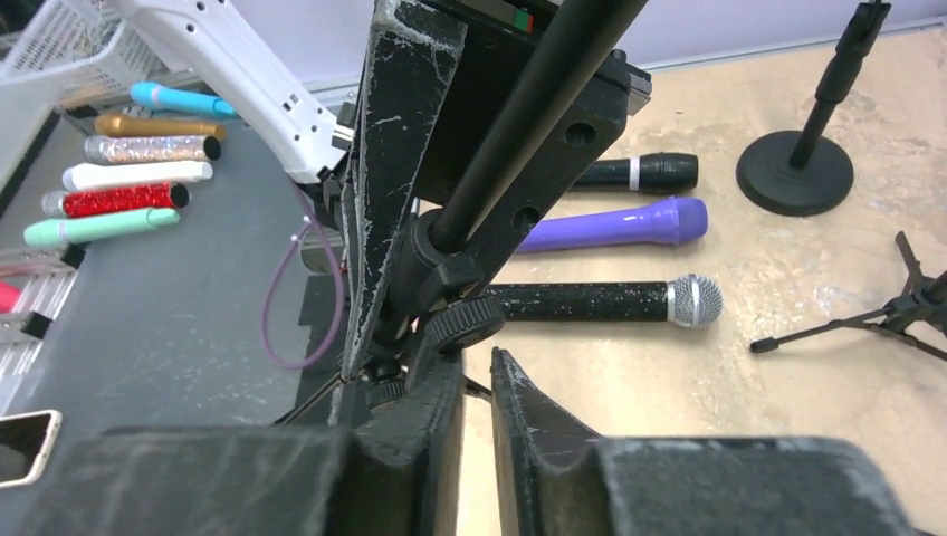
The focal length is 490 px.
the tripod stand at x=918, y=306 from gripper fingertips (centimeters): 40.0
